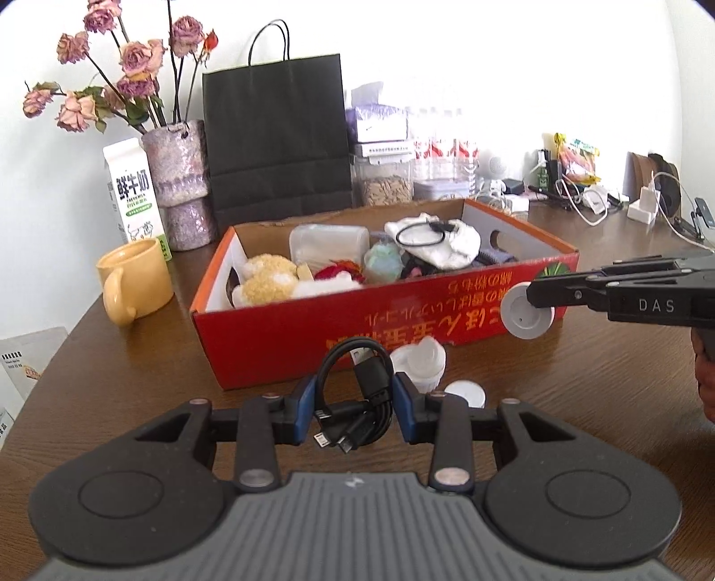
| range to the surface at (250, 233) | 406 millimetres. |
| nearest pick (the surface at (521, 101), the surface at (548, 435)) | The surface at (548, 435). |
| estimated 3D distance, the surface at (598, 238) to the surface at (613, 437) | 474 millimetres. |
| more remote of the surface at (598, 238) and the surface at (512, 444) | The surface at (598, 238). |
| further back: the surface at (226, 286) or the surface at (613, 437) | The surface at (226, 286). |
